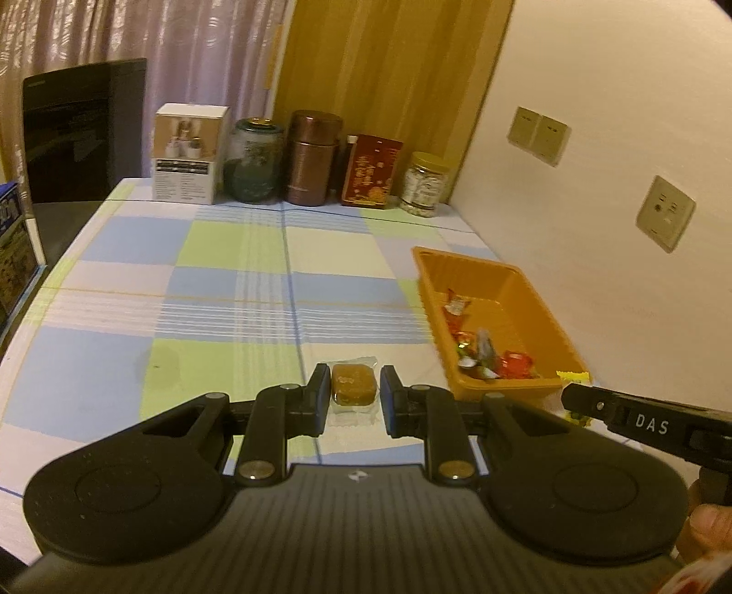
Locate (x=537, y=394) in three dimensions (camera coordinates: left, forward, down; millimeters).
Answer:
(-229, 376, 132)

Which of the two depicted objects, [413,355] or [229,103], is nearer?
[413,355]

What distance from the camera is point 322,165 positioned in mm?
667

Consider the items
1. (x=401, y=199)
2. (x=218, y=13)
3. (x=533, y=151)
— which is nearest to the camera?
(x=533, y=151)

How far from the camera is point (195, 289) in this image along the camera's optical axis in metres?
0.428

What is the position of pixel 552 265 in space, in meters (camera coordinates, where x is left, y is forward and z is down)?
(-0.371, 0.572, -0.046)

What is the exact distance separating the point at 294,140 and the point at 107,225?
0.399 m

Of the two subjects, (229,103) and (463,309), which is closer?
(463,309)

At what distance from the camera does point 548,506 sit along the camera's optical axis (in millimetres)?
45

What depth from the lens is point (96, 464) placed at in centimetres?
4.9

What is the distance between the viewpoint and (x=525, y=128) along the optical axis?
613 millimetres

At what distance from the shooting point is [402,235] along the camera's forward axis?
2.269 feet

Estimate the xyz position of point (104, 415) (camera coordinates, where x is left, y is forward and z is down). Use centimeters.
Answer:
(24.5, 25.1, 12.3)

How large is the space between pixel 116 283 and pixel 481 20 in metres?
0.921

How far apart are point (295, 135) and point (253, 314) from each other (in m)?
0.398

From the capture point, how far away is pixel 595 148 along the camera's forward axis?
455mm

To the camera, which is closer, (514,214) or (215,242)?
(215,242)

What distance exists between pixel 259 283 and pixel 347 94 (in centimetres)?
47.6

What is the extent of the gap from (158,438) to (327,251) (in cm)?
52.6

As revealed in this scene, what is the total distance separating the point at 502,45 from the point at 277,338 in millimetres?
850

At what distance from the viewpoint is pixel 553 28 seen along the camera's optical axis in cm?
47.7

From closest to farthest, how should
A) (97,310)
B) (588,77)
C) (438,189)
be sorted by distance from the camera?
(97,310), (588,77), (438,189)

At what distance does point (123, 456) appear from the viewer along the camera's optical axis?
5.4 centimetres
